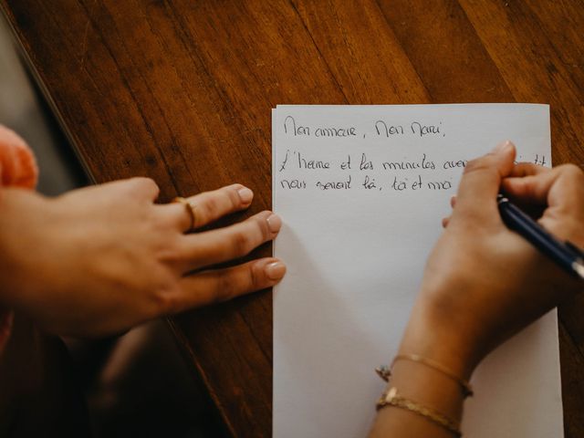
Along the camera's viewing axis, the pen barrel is 0.383 metres out.
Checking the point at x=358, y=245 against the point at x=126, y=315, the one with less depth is the point at x=126, y=315.
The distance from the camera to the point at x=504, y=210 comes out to 0.408 metres.
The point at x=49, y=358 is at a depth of 0.410 metres.
